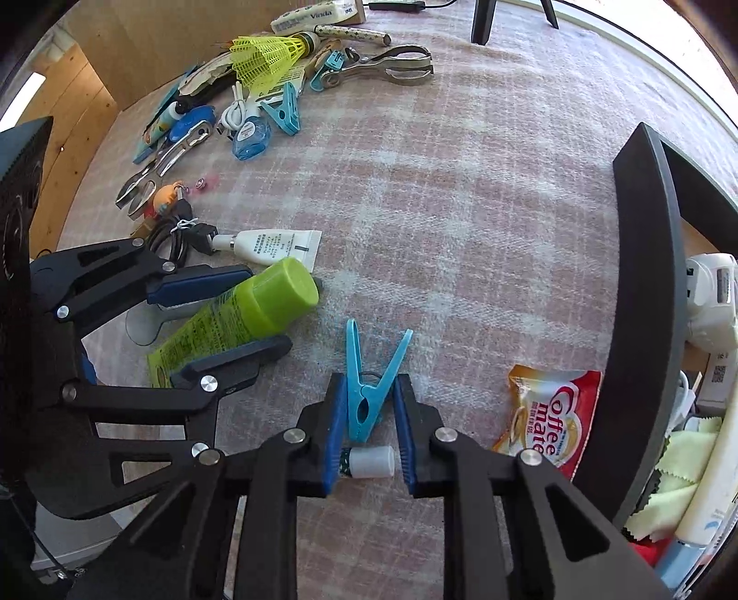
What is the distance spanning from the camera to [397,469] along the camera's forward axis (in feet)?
0.406

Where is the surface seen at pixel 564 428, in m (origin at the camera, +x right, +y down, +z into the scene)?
(0.097, 0.060, 0.107)

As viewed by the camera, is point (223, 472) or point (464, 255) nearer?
point (223, 472)

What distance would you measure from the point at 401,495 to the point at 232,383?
0.099 m

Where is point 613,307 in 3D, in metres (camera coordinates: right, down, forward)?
(0.132, 0.000, 0.113)

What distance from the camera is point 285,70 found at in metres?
0.180

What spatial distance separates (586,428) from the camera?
103 millimetres

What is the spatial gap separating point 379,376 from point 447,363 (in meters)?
0.033

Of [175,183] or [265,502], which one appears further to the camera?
[175,183]

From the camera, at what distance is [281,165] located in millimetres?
167

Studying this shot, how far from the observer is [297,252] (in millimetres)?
148

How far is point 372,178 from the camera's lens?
151mm

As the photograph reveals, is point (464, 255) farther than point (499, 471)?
Yes

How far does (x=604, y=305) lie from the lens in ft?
0.375

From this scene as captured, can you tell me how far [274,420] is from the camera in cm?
14.0

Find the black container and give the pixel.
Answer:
(646,323)

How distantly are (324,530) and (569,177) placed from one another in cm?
25.3

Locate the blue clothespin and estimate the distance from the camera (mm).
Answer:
(369, 388), 118 mm

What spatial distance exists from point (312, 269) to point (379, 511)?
0.135 m
